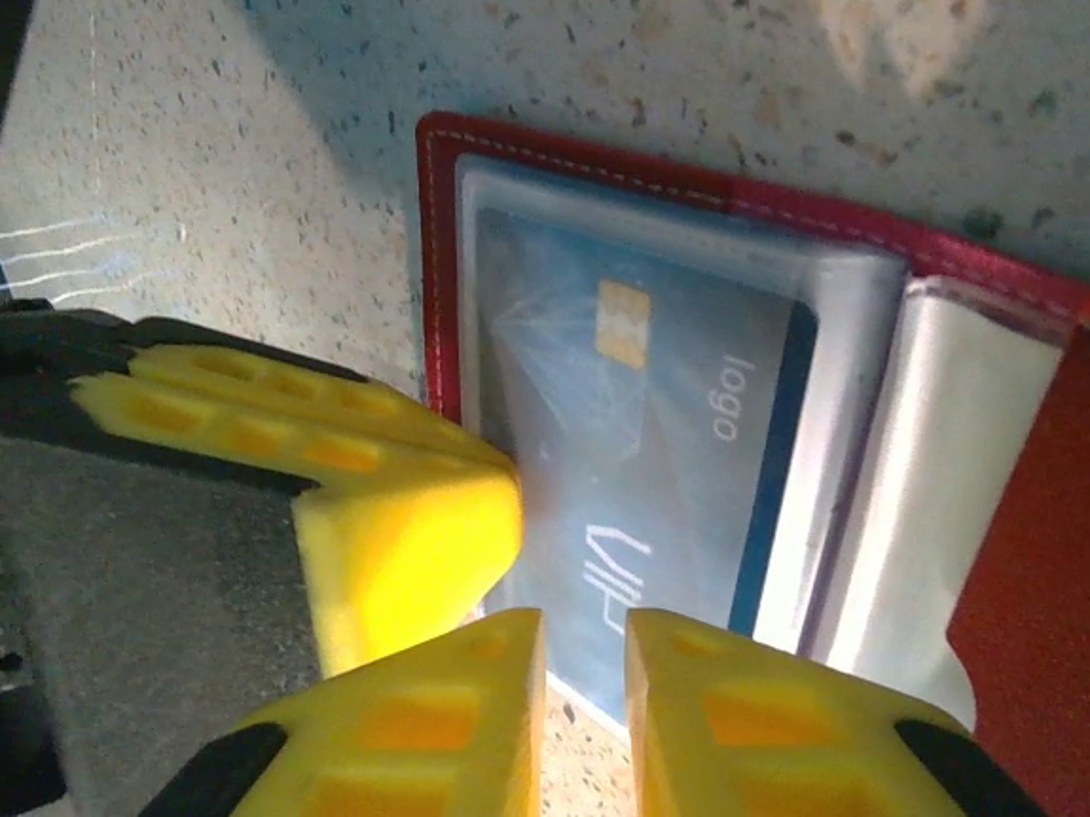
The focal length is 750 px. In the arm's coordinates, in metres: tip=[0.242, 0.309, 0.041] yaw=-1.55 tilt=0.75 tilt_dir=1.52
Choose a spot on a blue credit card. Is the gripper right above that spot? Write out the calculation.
Blue credit card: at (643, 376)
Going straight down, the gripper lands at: (679, 568)
Offset right in the picture ≈ -0.007 m
Offset up in the picture ≈ 0.028 m
Picture right, in the arm's axes = (cos(yaw), sin(yaw)) = (cos(-1.55), sin(-1.55)) = (0.021, -1.000)
Picture up, in the arm's axes = (-sin(yaw), cos(yaw)) = (1.000, 0.021)
Move = offset right × picture right + offset up × picture up = -0.007 × (0.021, -1.000) + 0.028 × (1.000, 0.021) = (0.028, 0.008) m
Target = tip + move = (0.242, 0.309) + (0.028, 0.008) = (0.270, 0.317) m
Distance to move = √(0.028² + 0.008²) = 0.029 m
Lined up (within 0.02 m)? 0.029 ≥ 0.02, so no
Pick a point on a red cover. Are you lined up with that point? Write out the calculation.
Red cover: at (1045, 723)
Going straight down, the gripper lands at: (679, 568)
Offset right in the picture ≈ 0.045 m
Offset up in the picture ≈ -0.001 m
Picture right, in the arm's axes = (cos(yaw), sin(yaw)) = (cos(-1.55), sin(-1.55)) = (0.021, -1.000)
Picture up, in the arm's axes = (-sin(yaw), cos(yaw)) = (1.000, 0.021)
Move = offset right × picture right + offset up × picture up = 0.045 × (0.021, -1.000) + (-0.001) × (1.000, 0.021) = (0.000, -0.045) m
Target = tip + move = (0.242, 0.309) + (0.000, -0.045) = (0.242, 0.264) m
Distance to move = √(0.000² + (-0.045)²) = 0.045 m
Lined up (within 0.02 m)? 0.045 ≥ 0.02, so no
